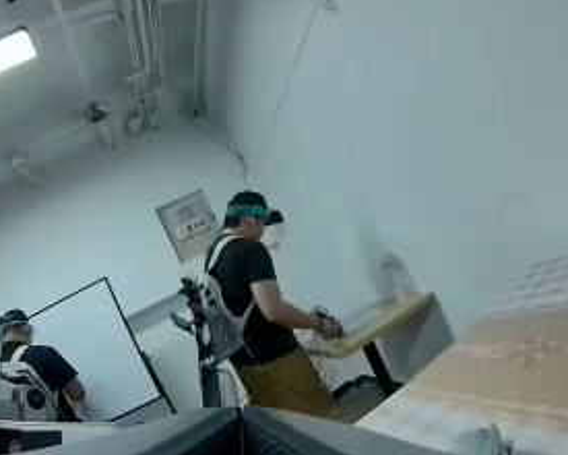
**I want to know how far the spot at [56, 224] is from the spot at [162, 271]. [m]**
They're about 1.030 m apart.

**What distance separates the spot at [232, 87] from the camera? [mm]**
Around 2332 mm.

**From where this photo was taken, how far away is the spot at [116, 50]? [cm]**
Depth: 207.3 cm.

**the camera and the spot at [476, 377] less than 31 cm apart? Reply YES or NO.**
NO

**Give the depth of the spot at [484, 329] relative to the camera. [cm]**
I'd estimate 71.5 cm.

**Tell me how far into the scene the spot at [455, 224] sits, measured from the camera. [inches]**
48.6 in from the camera.

